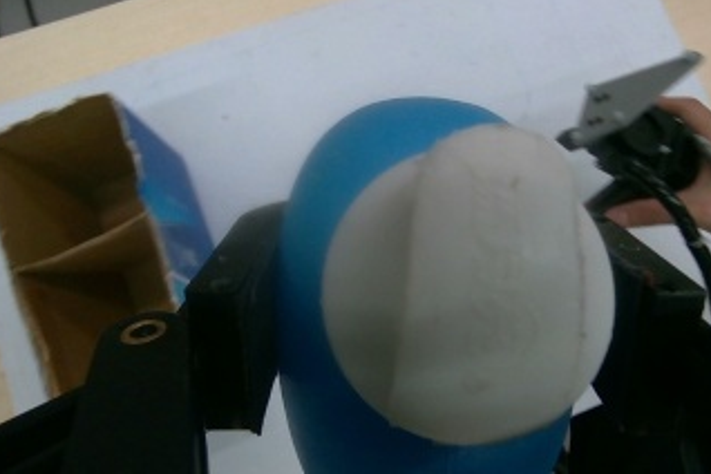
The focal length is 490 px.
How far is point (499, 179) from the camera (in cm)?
6.2
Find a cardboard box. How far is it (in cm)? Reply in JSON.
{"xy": [99, 215], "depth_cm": 48.6}
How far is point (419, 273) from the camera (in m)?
0.061
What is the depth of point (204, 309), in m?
0.070
